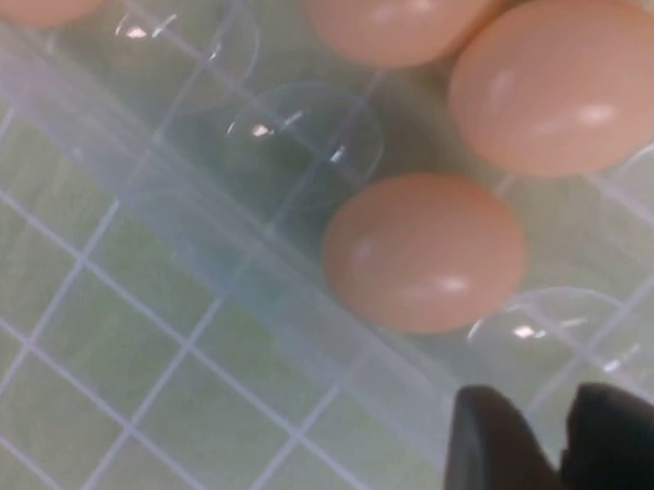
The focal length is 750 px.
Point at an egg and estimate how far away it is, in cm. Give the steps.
Pixel: (425, 253)
Opposite edges: (323, 253), (525, 253)
Apparent size = 525 - 323 = 202 px
True size: about 5.2 cm
Distance from the camera = focal length * true size / apparent size = 750 * 5.2 / 202 = 19.3 cm
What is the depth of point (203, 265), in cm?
25.7
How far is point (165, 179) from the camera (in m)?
0.26
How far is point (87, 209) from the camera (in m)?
0.27
